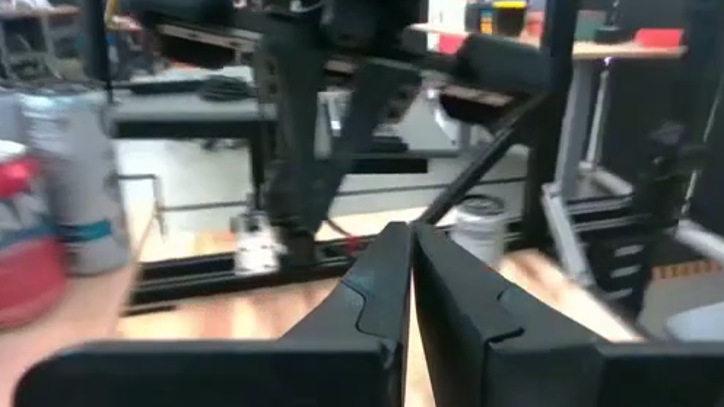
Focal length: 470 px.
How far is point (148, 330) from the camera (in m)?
0.55
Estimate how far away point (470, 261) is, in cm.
8.3
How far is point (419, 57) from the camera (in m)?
0.21
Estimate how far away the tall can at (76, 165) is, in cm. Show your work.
Actual span ~ 15.6 cm
Opposite edges: (60, 83), (98, 273)
Span in pixels = sqrt((98 - 60)**2 + (273 - 83)**2) = 194 px
Distance from the camera = focal length * actual span / span in pixels = 470 * 15.6 / 194 = 37.8 cm
